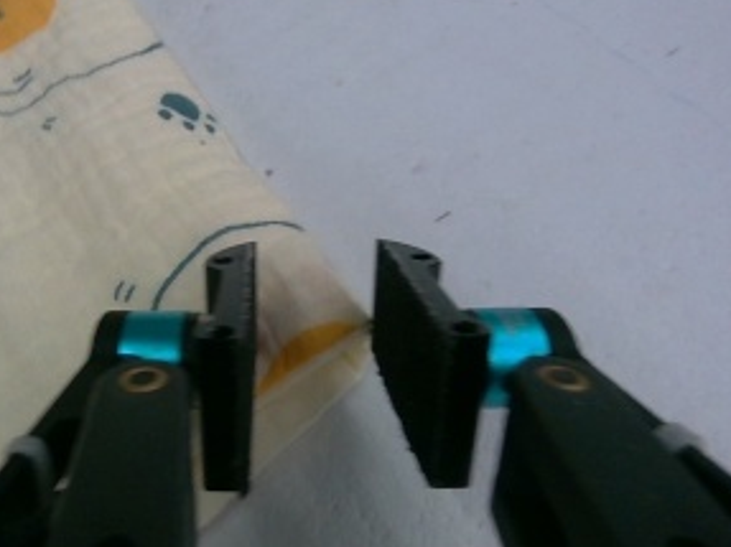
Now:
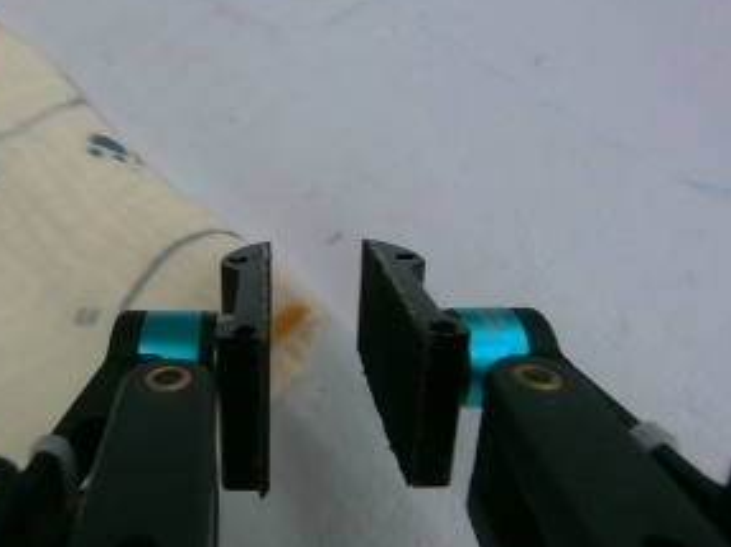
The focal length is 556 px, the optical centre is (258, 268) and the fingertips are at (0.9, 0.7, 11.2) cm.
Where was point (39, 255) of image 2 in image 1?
[87, 213]
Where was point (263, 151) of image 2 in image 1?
[351, 125]
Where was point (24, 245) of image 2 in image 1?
[74, 200]
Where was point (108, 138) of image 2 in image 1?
[183, 97]
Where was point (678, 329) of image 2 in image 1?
out of view
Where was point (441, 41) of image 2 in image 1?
[564, 22]
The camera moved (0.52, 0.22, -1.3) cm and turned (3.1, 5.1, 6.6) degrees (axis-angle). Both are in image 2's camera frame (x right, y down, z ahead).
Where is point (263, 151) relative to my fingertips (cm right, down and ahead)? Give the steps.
Same point in image 1: (351, 125)
Lens distortion: small
Without the rotation = (351, 125) rotated by (-3.1, -5.1, -6.6) degrees = (285, 151)
Parallax in x = 285 - 263 = 22 px
Pixels from centre = 285 - 258 = 27 px
Depth = (focal length · move right - pixels from centre · move ahead) / parallax = (556 · 0.52 - 27 · (-1.3)) / 22 = (289.12 - (-35.1)) / 22 = 324.22 / 22 = 14.7 cm
Right of the camera = (x - centre x) · depth / focal length = (263 - 258) · 14.7 / 556 = 0.1 cm
Down from the camera = (y - centre y) · depth / focal length = (151 - 268) · 14.7 / 556 = -3.1 cm
From the fingertips = (right, down, depth) - fingertips = (0.1, -3.1, 14.7) - (0.9, 0.7, 11.2) = (-0.8, -3.8, 3.5) cm
Between the fingers? no
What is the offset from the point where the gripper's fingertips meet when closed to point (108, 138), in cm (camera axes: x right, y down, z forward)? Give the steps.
Same point in image 1: (183, 97)
Lens distortion: small
Without the rotation = (183, 97) rotated by (-3.1, -5.1, -6.6) degrees = (116, 139)
Parallax in x = 116 - 108 = 8 px, too small to triangulate
Depth ≈ 16.1 cm
Right of the camera = (x - centre x) · depth / focal length = (108 - 258) · 16.1 / 556 = -4.3 cm
Down from the camera = (y - centre y) · depth / focal length = (138 - 268) · 16.1 / 556 = -3.8 cm
From the fingertips = (right, down, depth) - fingertips = (-4.3, -3.8, 16.1) - (0.9, 0.7, 11.2) = (-5.2, -4.5, 4.9) cm
Between the fingers? no
